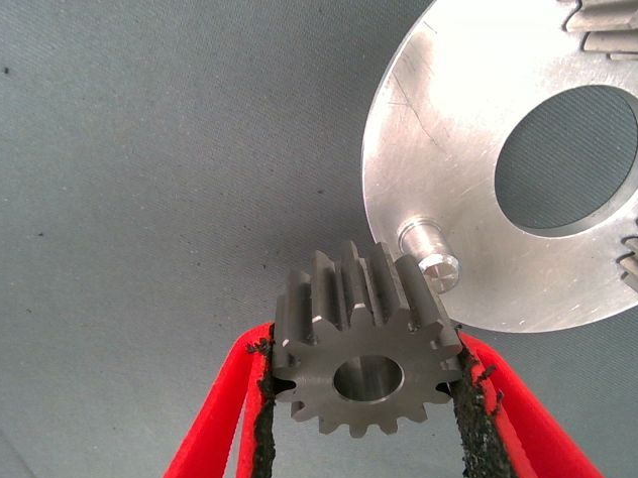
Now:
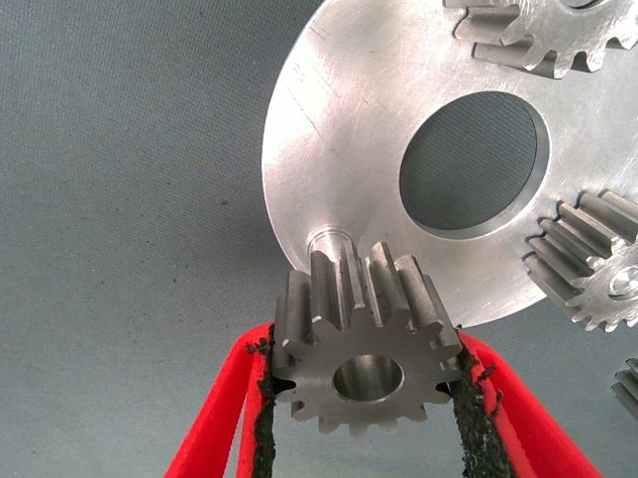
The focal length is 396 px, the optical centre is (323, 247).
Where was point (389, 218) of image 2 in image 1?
[481, 211]
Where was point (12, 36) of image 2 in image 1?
[155, 33]
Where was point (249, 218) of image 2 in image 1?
[343, 207]
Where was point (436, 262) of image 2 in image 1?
[525, 260]
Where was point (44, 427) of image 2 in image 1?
[127, 403]
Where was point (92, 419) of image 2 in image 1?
[170, 400]
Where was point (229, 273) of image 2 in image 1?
hidden
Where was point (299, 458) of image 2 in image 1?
[361, 460]
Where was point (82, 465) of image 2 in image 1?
[155, 446]
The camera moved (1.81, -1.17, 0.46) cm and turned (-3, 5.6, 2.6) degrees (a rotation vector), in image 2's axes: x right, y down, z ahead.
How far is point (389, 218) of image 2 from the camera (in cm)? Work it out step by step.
Match in image 1: (481, 211)
Lens distortion: small
Corrected for the turn = (481, 211) rotated by (3, -5.6, -2.6) degrees = (436, 185)
Shift in x = 436 - 389 = 47 px
Pixels from centre = 436 - 323 = 113 px
Depth = (focal length · move right - pixels from centre · move ahead) / shift = (396 · 1.81 - 113 · 0.46) / 47 = (716.76 - 51.98) / 47 = 664.78 / 47 = 14.1 cm
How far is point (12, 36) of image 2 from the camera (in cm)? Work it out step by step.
Match in image 1: (155, 33)
Lens distortion: small
Corrected for the turn = (155, 33) rotated by (3, -5.6, -2.6) degrees = (90, 3)
Shift in x = 90 - 12 = 78 px
Pixels from centre = 90 - 323 = -233 px
Depth = (focal length · move right - pixels from centre · move ahead) / shift = (396 · 1.81 - (-233) · 0.46) / 78 = (716.76 - (-107.18)) / 78 = 823.94 / 78 = 10.6 cm
